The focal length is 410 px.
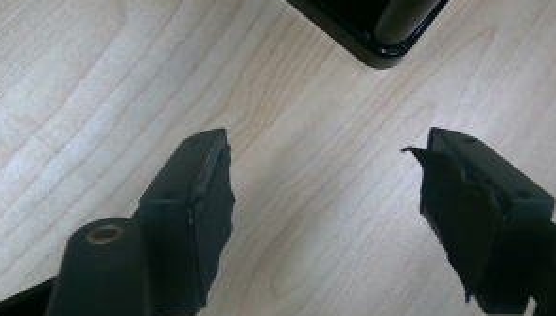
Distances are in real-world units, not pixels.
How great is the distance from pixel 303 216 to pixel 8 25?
0.141 meters

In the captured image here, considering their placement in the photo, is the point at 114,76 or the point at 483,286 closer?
the point at 483,286

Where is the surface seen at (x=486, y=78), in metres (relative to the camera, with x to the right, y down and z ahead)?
(0.094, -0.036, 0.181)

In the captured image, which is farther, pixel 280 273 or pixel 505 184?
pixel 280 273

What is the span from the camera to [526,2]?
0.187 metres

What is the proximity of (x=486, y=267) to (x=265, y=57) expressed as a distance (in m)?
0.125

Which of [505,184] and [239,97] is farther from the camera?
[239,97]

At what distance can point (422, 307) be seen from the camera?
165 millimetres

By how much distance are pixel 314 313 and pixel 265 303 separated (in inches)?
0.79

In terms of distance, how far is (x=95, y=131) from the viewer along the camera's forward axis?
167 mm

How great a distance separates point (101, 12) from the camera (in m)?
0.174

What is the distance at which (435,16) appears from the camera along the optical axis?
6.78 inches

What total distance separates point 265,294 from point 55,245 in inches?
3.26

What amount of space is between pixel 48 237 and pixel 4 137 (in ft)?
0.141

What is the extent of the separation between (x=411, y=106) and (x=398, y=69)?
1.8 centimetres

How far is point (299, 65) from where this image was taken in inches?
6.92

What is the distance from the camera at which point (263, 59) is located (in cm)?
17.5

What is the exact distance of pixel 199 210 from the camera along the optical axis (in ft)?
0.265

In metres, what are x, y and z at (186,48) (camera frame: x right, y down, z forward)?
(-0.038, -0.046, 0.174)

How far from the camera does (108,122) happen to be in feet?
0.551

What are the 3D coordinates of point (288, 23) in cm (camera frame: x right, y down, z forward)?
(0.5, -5.8, 17.8)
